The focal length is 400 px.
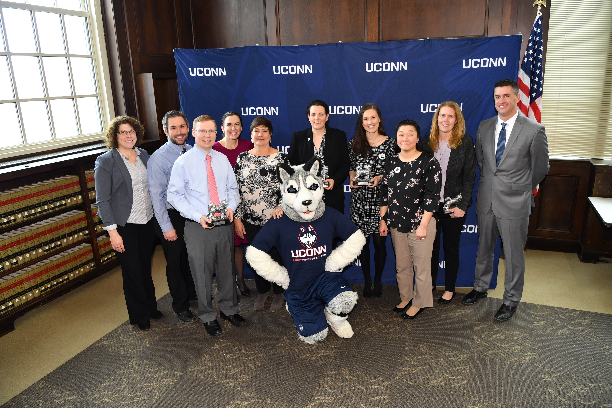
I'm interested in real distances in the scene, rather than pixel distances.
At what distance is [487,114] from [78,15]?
14.5 feet

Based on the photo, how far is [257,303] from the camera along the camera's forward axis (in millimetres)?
3488

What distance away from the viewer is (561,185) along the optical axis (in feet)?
14.4

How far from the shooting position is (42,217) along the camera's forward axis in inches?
147

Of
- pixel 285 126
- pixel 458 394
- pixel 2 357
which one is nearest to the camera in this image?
pixel 458 394

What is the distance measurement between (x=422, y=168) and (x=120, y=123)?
221 centimetres

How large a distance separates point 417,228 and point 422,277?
0.40 meters

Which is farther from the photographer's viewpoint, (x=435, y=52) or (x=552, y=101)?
(x=552, y=101)

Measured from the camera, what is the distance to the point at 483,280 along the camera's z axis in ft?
11.3

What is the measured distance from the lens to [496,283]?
3.71 meters

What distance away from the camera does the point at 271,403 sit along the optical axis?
2.39 m

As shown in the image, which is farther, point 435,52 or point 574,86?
point 574,86

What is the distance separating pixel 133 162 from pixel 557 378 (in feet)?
10.6

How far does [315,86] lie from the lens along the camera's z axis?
372 cm

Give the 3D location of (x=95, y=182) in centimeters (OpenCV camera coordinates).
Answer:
(-155, -16, 294)

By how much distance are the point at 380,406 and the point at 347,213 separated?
74.3 inches

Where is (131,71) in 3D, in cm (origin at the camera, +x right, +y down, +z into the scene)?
(-210, -159, 481)

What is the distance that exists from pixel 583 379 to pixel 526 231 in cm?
105

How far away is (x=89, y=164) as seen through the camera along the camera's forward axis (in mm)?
4191

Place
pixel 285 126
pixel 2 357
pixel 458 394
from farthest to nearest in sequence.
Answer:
pixel 285 126 → pixel 2 357 → pixel 458 394

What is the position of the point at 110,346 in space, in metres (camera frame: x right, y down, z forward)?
(-1.48, 1.08, 3.03)

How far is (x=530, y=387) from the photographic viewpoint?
2428 millimetres

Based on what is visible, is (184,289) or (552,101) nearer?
(184,289)
